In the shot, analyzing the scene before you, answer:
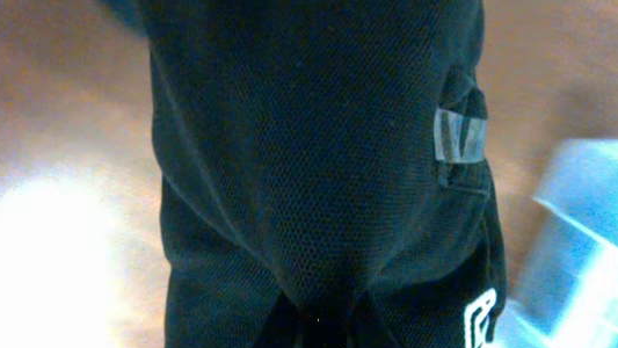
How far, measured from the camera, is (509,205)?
35.7cm

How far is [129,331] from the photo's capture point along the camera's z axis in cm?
36.8

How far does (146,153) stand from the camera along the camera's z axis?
334 millimetres

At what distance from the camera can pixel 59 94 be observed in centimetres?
32.4

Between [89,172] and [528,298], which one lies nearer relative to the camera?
[89,172]

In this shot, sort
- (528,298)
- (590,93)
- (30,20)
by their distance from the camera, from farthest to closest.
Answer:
(528,298)
(590,93)
(30,20)

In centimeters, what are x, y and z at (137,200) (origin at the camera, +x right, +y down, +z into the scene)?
(-15.2, 2.3, 34.3)

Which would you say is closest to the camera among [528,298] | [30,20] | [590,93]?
[30,20]

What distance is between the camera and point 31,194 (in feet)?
1.115

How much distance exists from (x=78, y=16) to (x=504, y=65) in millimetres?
369

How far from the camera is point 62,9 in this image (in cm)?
31.0

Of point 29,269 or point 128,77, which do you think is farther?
point 29,269

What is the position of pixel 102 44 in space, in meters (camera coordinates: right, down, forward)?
(-0.170, -0.107, 0.316)

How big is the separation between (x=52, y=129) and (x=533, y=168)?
437 millimetres

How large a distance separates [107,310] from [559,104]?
46.6cm

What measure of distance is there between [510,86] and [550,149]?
2.90 inches

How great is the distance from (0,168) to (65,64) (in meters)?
0.108

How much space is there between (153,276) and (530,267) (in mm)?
366

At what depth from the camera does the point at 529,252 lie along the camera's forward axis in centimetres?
36.6

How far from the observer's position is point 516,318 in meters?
0.357

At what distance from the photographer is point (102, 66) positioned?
0.320 metres

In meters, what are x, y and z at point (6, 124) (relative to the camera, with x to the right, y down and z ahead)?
(-0.255, -0.042, 0.328)
